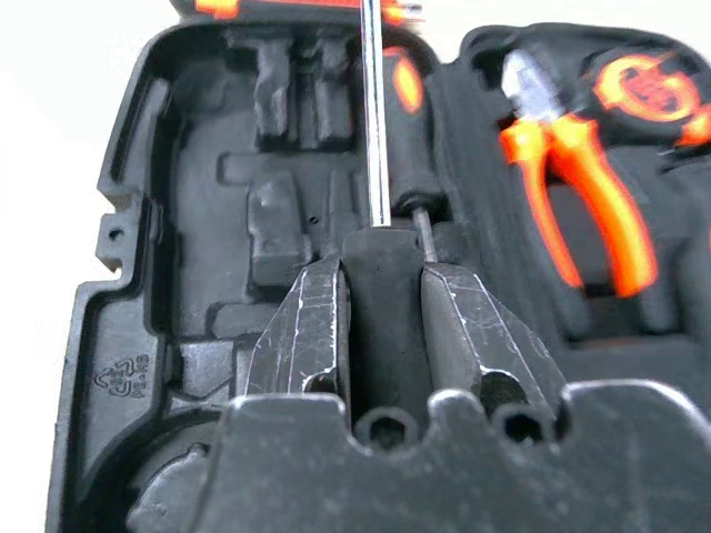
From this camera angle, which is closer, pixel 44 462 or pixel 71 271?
pixel 44 462

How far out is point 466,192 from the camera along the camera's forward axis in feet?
0.566

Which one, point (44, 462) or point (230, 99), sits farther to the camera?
point (230, 99)

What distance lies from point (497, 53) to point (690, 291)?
0.139 metres

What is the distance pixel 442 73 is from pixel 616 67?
0.089 meters

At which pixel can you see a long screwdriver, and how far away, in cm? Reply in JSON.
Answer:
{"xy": [378, 133], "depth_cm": 11.1}

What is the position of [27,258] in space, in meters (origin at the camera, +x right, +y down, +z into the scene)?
(-0.128, -0.001, 0.171)

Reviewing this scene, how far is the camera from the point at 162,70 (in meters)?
0.196

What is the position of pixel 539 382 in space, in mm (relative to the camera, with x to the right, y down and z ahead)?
(25, 16, 59)

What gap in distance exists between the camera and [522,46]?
22.2cm

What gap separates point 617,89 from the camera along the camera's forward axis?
0.681ft

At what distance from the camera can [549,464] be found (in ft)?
0.130

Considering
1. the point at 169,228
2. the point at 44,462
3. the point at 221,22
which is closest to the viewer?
the point at 44,462

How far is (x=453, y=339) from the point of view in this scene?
0.070 metres

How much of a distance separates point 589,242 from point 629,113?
0.071 m

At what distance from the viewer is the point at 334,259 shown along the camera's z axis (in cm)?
9.5

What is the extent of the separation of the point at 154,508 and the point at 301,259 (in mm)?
87

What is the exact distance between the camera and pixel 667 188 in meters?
0.187
